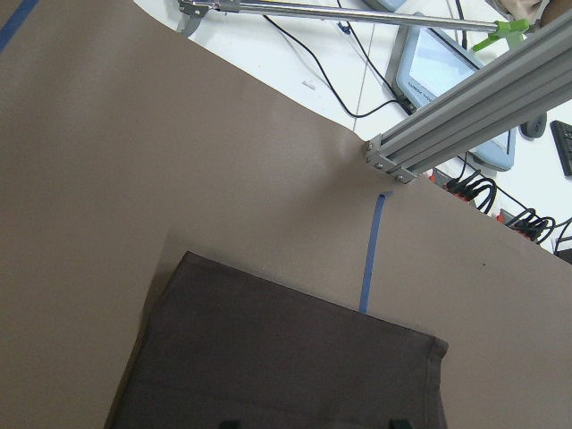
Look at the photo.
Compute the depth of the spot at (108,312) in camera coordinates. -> 32.1 cm
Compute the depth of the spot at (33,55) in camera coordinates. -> 35.0 cm
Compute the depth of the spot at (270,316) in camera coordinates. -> 38.7 cm
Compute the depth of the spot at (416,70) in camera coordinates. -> 76.1 cm
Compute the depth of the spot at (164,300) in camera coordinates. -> 34.4 cm
